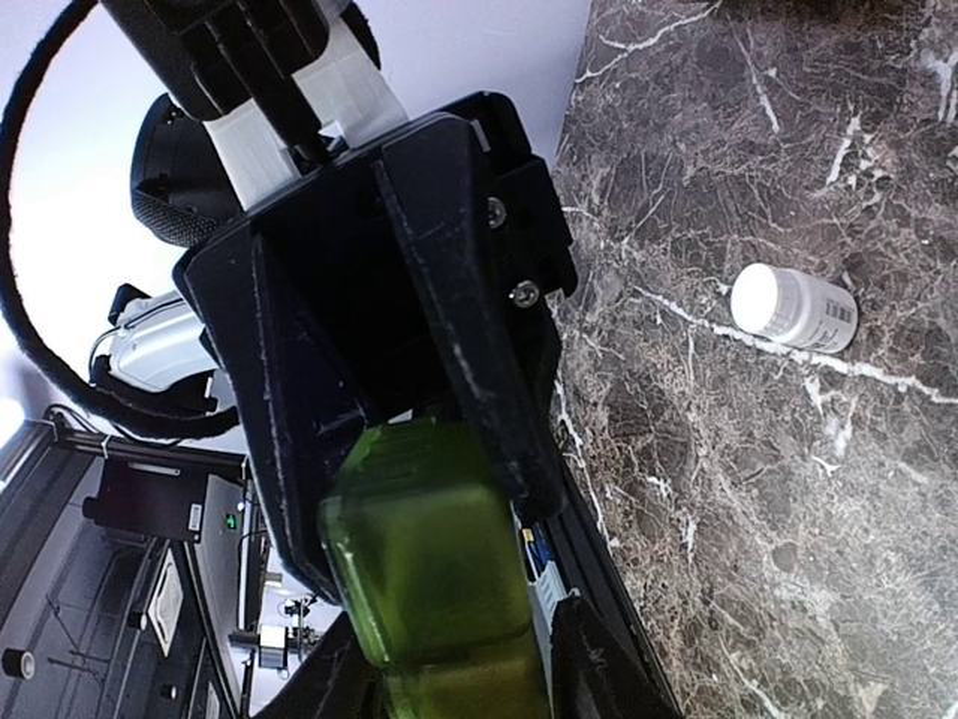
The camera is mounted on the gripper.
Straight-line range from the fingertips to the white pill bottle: seventeen centimetres.
